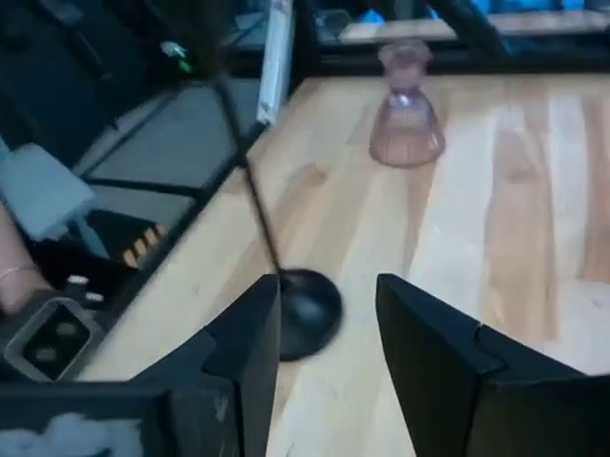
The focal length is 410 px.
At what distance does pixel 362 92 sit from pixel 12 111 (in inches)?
81.44

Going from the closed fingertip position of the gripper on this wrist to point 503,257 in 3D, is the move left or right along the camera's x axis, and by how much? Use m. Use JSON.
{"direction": "right", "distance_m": 0.120}

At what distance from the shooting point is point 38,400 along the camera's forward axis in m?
0.033

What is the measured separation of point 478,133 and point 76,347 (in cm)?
36.1

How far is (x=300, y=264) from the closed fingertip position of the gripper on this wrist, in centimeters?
19.0

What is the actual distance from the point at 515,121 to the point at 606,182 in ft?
0.342

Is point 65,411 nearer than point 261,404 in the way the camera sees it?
Yes

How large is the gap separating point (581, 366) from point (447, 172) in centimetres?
17.9

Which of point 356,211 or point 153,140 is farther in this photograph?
point 153,140

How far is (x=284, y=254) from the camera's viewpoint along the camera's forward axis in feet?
1.012

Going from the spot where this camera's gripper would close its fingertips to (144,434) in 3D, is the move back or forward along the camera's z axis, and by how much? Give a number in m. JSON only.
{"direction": "back", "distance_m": 0.075}

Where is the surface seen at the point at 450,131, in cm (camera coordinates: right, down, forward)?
(13.6, -9.1, 38.8)

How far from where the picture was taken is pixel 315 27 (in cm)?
50.3

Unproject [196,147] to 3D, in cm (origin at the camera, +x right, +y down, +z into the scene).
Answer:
(-54.6, -40.5, 207.9)

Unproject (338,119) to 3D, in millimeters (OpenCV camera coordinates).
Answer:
(35, -115, 440)

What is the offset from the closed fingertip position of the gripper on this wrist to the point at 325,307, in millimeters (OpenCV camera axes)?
(3, 29, 143)

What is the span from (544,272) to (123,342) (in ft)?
0.902

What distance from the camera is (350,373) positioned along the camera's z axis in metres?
0.231

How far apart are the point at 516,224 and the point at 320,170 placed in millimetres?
168

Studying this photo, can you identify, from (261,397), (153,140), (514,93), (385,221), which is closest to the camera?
(261,397)

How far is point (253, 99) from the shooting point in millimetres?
510

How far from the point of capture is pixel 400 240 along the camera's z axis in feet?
0.979

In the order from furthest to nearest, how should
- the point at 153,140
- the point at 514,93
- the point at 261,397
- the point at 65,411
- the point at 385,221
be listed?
1. the point at 153,140
2. the point at 514,93
3. the point at 385,221
4. the point at 261,397
5. the point at 65,411

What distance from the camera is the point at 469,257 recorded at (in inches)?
10.90

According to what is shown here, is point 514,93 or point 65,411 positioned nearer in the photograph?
point 65,411

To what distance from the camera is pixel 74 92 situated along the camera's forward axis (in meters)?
2.150

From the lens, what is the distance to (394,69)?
1.090 ft
